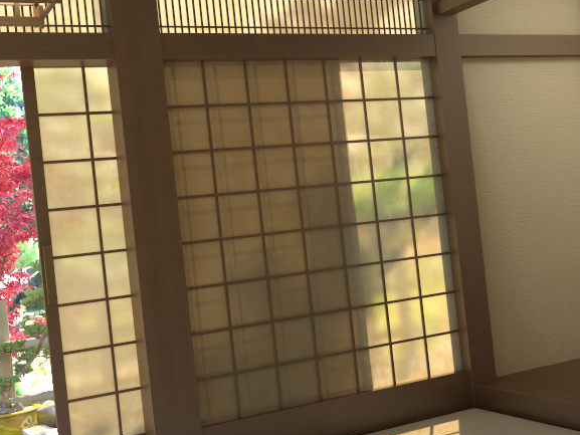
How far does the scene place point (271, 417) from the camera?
502 cm

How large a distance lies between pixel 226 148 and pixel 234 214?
38 centimetres

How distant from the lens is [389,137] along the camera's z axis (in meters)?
5.50

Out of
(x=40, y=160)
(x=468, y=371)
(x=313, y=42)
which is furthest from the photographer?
(x=468, y=371)

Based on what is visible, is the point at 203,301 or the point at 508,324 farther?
the point at 508,324

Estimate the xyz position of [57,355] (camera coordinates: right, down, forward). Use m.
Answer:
(-1.20, 0.71, 4.70)

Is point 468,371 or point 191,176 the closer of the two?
point 191,176

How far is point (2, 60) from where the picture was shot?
448 cm

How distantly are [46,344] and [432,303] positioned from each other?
3215mm

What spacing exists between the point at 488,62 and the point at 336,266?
1.76 m

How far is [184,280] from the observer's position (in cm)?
480

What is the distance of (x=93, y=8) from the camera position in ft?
15.6

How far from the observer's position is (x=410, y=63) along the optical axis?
560 centimetres

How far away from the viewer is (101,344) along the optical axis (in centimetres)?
480

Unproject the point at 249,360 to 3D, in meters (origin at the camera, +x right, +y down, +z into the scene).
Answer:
(-0.22, 0.80, 5.04)

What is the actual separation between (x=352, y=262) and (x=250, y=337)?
2.55ft

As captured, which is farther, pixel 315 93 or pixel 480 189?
pixel 480 189

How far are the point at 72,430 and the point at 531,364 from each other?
9.73 ft

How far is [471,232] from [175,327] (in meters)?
2.02

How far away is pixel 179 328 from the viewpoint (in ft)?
15.7

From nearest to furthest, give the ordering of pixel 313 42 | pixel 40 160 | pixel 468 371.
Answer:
pixel 40 160
pixel 313 42
pixel 468 371

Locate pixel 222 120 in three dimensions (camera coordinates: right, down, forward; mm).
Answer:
(-377, -550, 5042)

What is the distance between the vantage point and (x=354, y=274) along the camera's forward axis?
17.6ft
